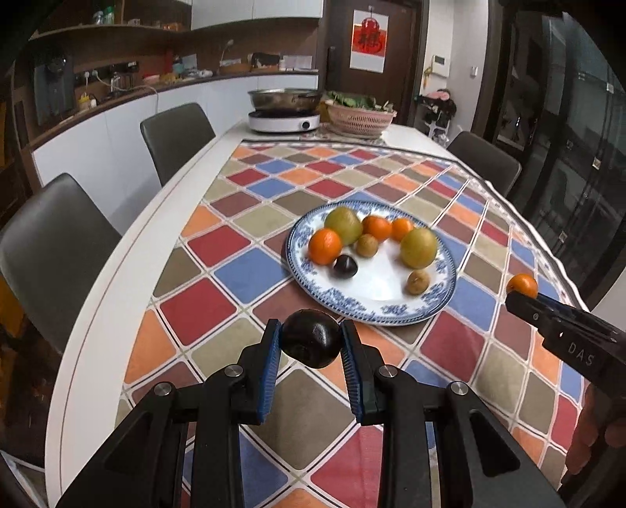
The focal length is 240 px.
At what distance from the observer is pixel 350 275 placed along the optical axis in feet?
0.848

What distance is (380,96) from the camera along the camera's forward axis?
1863 mm

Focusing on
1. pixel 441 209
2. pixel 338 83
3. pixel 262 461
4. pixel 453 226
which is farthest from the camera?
pixel 338 83

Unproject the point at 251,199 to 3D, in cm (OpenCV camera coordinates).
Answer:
(-10.0, -11.3, 38.9)

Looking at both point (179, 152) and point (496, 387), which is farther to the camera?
point (179, 152)

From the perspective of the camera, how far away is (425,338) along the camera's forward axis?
0.217 metres

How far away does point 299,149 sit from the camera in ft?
1.927

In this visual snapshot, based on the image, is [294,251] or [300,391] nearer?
[300,391]

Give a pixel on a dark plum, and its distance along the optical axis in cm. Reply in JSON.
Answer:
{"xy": [311, 344], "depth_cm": 10.2}

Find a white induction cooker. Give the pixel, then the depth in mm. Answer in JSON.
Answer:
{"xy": [284, 119], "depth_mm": 637}

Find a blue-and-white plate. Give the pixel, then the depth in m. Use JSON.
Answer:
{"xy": [391, 315], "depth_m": 0.223}

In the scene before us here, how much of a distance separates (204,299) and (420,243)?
252 mm

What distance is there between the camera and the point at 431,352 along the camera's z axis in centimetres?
20.6

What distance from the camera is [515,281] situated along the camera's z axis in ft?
0.494

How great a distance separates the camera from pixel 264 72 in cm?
138.6

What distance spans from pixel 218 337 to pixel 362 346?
163 mm

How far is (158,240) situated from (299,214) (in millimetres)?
219

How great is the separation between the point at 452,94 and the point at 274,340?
250.9cm

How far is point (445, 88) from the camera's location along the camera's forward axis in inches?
61.45

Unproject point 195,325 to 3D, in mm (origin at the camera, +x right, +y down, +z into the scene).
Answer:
(-115, 60, 217)
